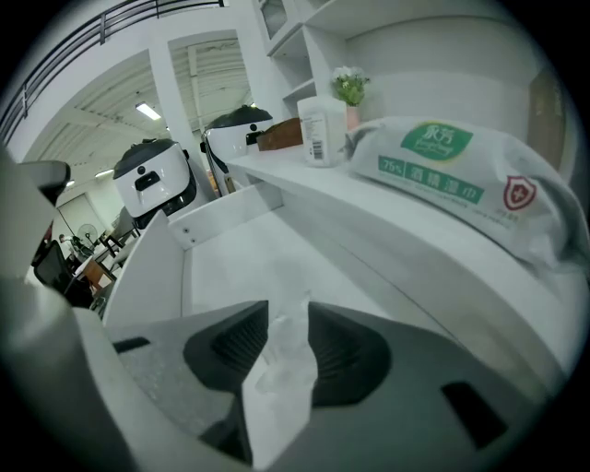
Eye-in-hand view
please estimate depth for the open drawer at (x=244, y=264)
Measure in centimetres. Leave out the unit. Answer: 23.6
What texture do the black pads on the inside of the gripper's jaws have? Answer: Ridged
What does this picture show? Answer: A gripper holds something whitish over an open white drawer, with a wipes pack, a white bottle and flowers on the surface beside it and black-and-white machines in the background.
